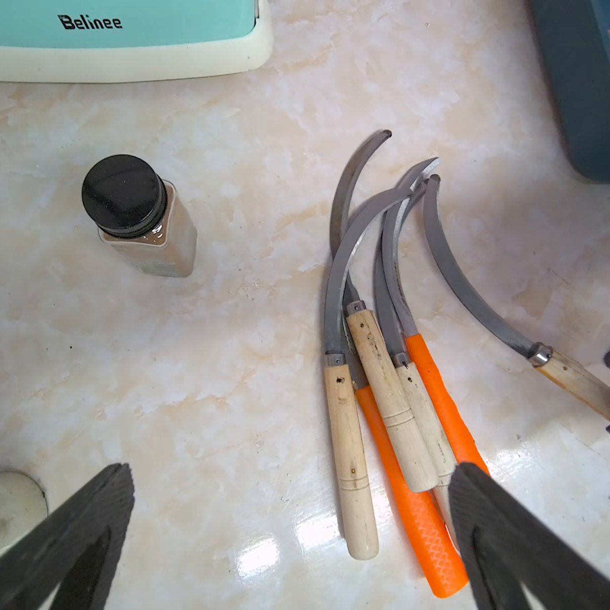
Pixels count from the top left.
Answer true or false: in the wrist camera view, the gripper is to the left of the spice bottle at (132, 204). False.
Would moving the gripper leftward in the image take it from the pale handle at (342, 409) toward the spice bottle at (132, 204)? Yes.
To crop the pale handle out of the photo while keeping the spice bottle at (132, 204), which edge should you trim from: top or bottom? Bottom.
